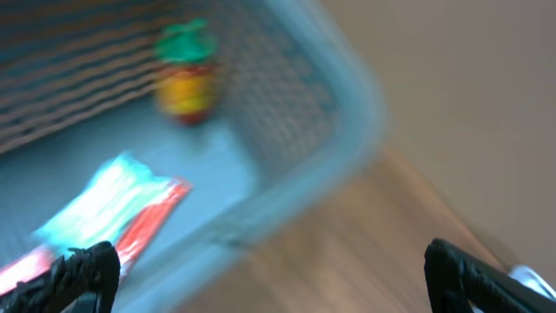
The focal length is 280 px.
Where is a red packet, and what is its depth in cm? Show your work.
Position in the image: (148, 223)
Endpoints: (135, 218), (156, 233)
Size in the image = sqrt((156 - 135)^2 + (233 - 218)^2) = 26 px
Physical size ≈ 3.6 cm
Distance from the camera = focal length * physical size / size in the image = 280 * 3.6 / 26 = 38.8 cm
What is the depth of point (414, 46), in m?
0.45
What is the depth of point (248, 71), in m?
0.35
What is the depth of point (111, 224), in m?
0.38
